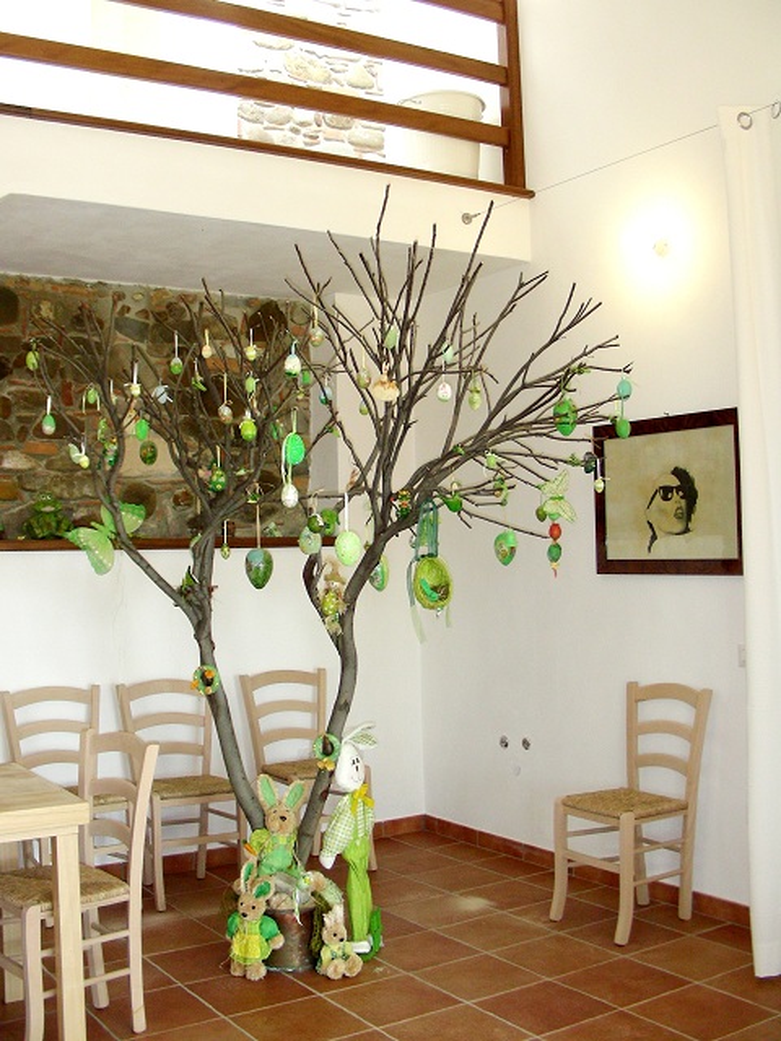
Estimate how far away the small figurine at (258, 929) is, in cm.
395.6
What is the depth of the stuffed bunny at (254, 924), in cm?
395.6
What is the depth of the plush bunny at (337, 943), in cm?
392.8
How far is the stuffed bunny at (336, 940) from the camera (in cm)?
392.8
